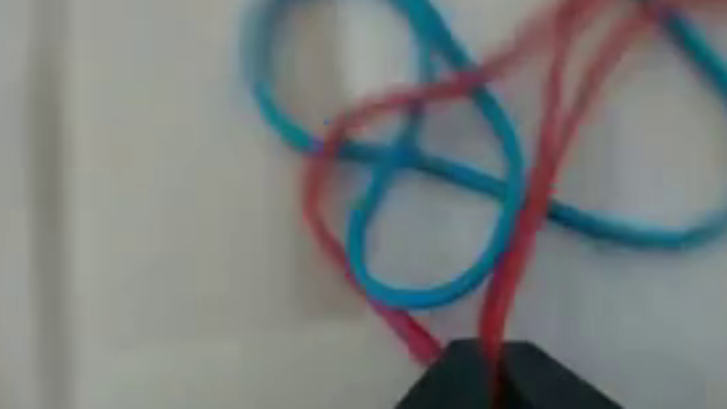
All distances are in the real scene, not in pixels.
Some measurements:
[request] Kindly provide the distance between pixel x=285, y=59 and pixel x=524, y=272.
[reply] 5 cm.
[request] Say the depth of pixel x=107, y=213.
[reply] 12 cm.
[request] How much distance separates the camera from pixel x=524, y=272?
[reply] 12 cm.
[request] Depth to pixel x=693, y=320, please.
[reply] 11 cm.
